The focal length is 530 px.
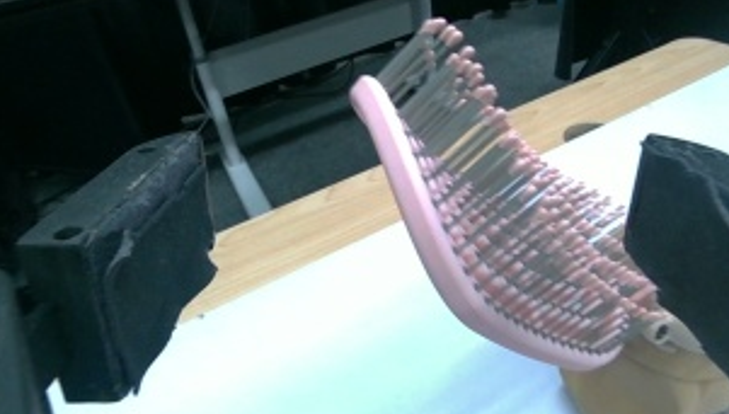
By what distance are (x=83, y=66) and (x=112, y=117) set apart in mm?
150

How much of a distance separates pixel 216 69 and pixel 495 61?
3.476 feet

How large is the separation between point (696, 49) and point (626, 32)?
908 millimetres

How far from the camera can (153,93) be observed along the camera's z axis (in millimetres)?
1606

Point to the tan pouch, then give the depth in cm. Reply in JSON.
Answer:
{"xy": [655, 407], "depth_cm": 20.0}

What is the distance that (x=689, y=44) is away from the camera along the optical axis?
574 millimetres

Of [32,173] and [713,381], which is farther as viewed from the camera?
[32,173]

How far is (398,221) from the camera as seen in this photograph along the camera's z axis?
37.8 cm

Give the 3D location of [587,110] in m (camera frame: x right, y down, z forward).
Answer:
(0.212, -0.092, 0.489)

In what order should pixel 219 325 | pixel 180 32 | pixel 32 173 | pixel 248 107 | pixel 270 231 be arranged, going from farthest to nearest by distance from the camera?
pixel 248 107 > pixel 32 173 > pixel 180 32 > pixel 270 231 > pixel 219 325

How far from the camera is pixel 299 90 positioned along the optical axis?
2140 mm

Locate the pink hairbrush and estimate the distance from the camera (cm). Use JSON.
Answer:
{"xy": [500, 221], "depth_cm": 10.0}

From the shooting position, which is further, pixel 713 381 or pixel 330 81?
pixel 330 81

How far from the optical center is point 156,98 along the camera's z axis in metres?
1.622

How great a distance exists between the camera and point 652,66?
543 millimetres

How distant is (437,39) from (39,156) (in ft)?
5.984

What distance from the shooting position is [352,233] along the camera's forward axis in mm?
392

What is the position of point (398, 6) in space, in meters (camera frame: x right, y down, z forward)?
(0.115, -0.682, 1.750)

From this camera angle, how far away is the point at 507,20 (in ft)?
7.738
